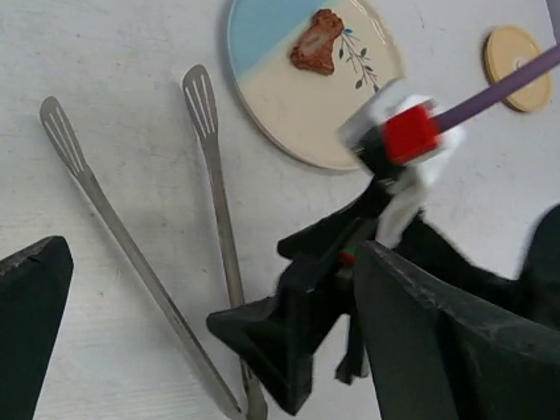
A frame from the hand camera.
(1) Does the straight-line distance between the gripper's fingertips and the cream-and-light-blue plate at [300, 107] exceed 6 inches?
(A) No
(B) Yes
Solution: B
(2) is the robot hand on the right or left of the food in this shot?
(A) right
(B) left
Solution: B
